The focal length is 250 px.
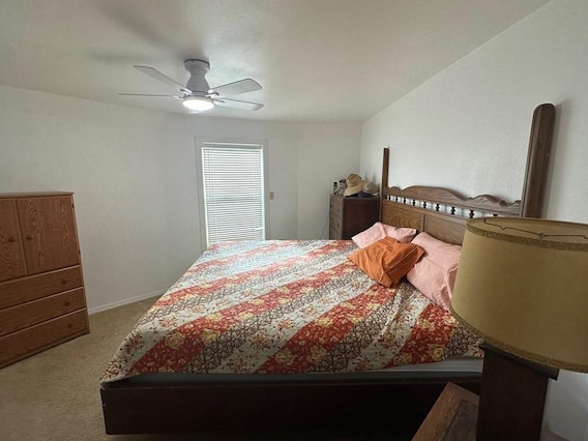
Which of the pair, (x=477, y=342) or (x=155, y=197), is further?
(x=155, y=197)

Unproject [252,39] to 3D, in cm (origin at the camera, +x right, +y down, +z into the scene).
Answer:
(-27, -113, 156)

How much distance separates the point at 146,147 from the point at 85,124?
2.02 ft

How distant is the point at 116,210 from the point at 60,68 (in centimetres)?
154

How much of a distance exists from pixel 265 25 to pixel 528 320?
1707 mm

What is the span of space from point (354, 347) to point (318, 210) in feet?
9.88

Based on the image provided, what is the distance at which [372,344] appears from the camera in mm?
1353

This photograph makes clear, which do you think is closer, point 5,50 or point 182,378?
point 182,378

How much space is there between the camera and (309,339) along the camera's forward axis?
4.40 feet

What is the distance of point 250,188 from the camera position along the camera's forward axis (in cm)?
389

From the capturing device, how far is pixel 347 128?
4.01 metres

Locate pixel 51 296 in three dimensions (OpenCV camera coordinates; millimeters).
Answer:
(-2214, 690, 2228)

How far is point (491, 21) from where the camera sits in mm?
1480

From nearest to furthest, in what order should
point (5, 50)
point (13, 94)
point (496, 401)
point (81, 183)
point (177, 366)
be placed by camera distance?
point (496, 401)
point (177, 366)
point (5, 50)
point (13, 94)
point (81, 183)

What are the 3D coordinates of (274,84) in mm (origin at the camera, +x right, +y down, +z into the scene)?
(-185, -1265, 2330)

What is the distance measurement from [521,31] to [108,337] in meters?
3.94

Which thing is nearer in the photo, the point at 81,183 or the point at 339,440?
the point at 339,440

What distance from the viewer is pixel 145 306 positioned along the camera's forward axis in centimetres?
304

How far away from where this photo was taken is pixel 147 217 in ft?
10.5

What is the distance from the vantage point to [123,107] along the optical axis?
283 cm

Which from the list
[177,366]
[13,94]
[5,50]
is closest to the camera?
[177,366]

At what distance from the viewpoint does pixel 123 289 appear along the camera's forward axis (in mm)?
3079

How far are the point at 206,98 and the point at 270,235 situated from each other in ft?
8.33
